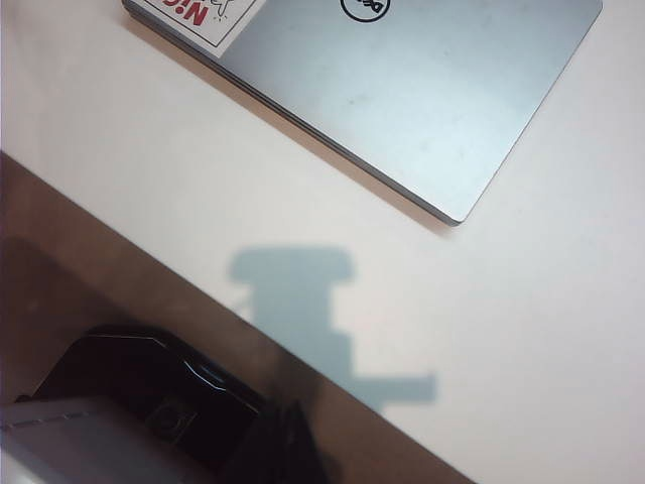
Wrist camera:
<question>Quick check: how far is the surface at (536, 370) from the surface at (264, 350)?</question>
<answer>About 857 millimeters.</answer>
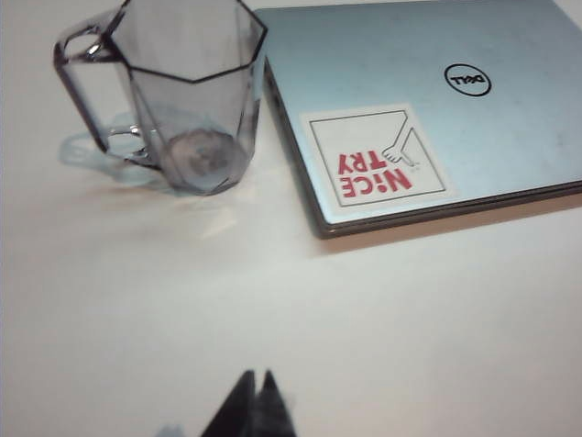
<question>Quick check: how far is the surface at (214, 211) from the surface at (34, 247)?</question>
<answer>About 107 millimeters.</answer>
